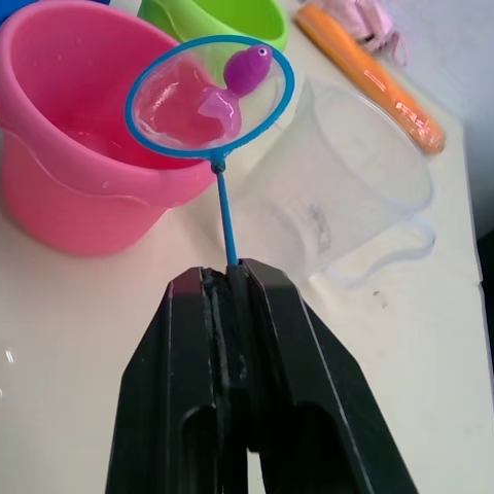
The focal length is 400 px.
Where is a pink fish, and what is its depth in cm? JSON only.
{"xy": [248, 68], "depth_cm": 17.3}
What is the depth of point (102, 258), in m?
0.221
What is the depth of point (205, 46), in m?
0.183
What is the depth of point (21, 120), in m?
0.156
